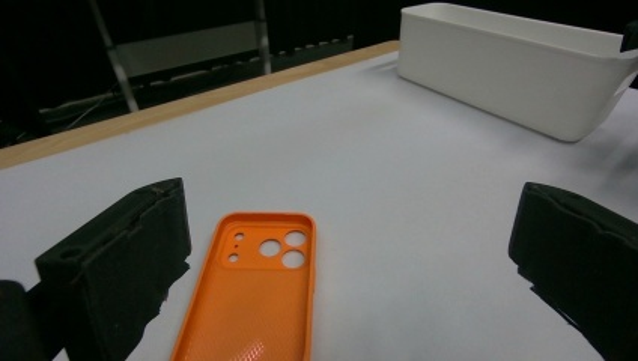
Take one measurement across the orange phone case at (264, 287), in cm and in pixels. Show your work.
Physical size ~ 7.5 cm
Edges: (196, 286), (312, 289)
Size in pixels = sqrt((312 - 196)**2 + (289 - 286)**2) = 116 px
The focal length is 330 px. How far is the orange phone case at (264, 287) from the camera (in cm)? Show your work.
Distance from the camera = focal length * physical size / size in pixels = 330 * 7.5 / 116 = 21.3 cm
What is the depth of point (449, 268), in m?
0.232
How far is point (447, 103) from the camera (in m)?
0.439
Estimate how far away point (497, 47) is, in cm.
37.0
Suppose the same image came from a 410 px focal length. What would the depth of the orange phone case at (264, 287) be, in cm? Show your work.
Distance from the camera = focal length * physical size / size in pixels = 410 * 7.5 / 116 = 26.5 cm
